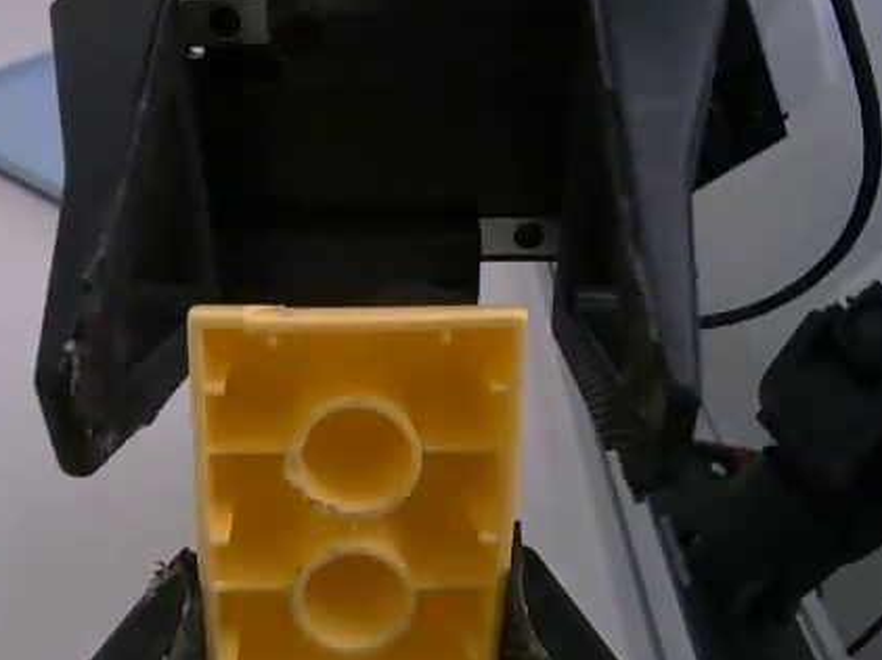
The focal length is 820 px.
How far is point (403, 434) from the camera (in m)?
0.077
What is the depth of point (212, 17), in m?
0.144
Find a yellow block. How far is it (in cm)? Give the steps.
Location: (359, 430)
Endpoints: (200, 521), (512, 521)
Size in the image = 512 - 200 = 312 px
Actual size ≈ 3.0 cm
Depth = focal length * actual size / size in the image = 820 * 3.0 / 312 = 7.9 cm
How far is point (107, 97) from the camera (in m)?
0.117
